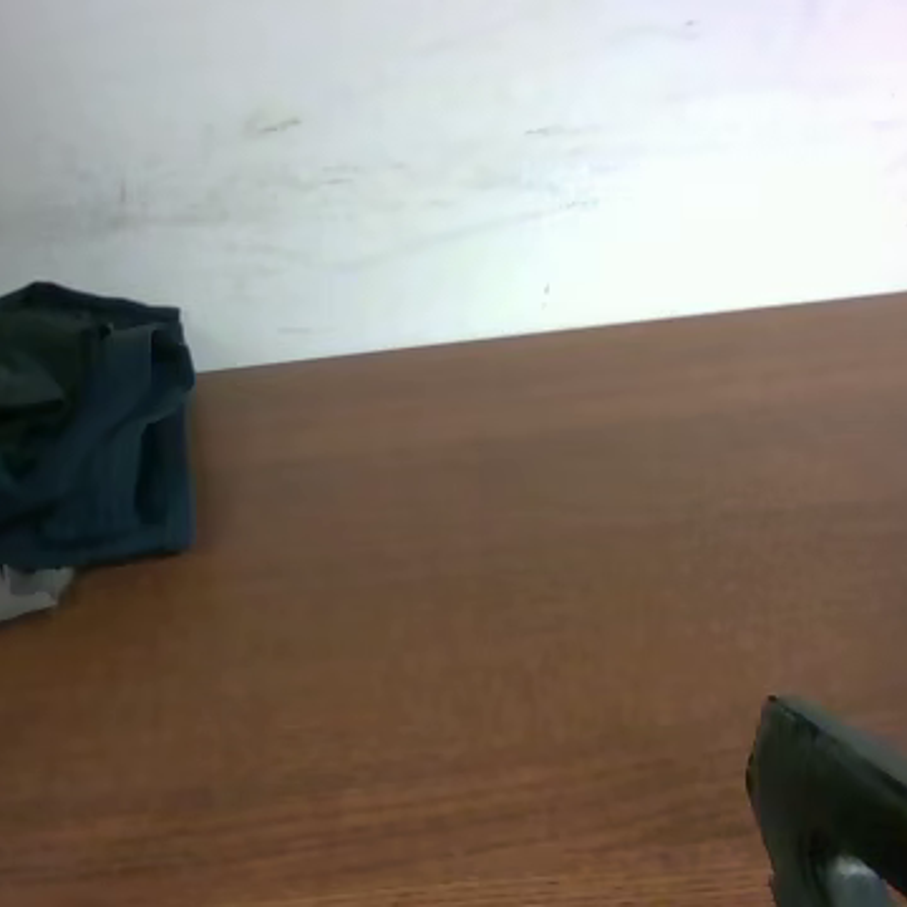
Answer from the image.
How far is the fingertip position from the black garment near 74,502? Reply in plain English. The gap between the jaw tips and the black garment near 74,502 is about 0.332 metres.
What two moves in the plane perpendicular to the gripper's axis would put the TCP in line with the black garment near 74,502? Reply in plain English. The sideways and vertical offset from the gripper's axis to the black garment near 74,502 is 0.139 metres to the left and 0.123 metres down.
